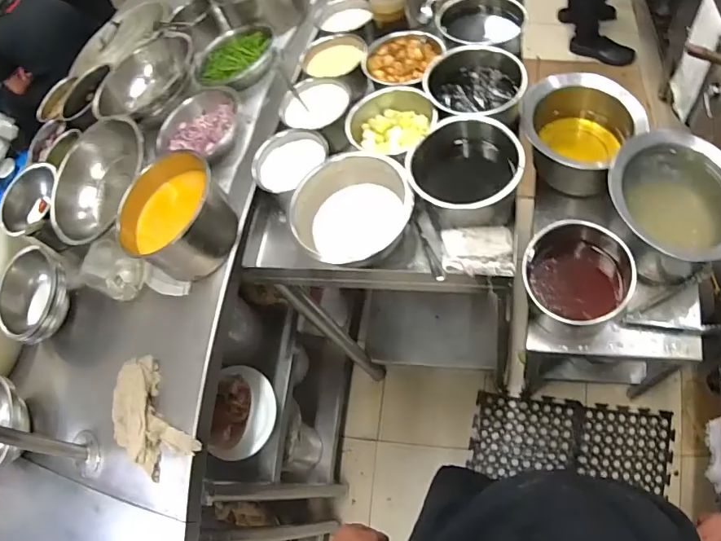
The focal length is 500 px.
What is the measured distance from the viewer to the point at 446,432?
4.353 feet

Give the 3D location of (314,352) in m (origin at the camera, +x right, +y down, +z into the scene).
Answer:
(-0.131, 0.223, 1.375)

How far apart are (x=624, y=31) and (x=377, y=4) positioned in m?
1.585

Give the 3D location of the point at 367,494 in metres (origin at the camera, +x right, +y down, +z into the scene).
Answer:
(-0.001, 0.637, 1.345)

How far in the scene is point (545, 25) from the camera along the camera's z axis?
1.871 metres

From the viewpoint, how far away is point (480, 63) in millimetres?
746

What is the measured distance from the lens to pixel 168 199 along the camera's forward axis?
0.783 metres

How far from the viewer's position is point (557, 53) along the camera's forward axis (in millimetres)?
1841

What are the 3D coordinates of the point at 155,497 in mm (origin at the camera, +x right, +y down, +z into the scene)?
(-317, 314, 636)

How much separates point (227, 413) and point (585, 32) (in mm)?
1909

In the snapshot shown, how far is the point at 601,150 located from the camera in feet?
3.315

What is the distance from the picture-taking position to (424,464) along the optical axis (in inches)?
51.85

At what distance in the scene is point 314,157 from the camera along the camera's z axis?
829mm

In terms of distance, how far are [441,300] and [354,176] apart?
65.0cm

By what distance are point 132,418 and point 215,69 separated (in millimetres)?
614

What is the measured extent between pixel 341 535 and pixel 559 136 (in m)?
0.901

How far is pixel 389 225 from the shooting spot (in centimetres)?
67.5
